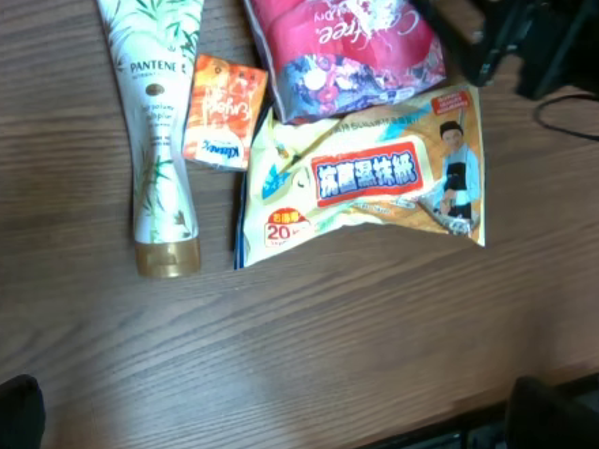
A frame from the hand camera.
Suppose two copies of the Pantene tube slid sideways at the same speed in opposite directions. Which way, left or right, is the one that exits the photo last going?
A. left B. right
B

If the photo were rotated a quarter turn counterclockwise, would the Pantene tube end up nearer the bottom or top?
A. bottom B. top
A

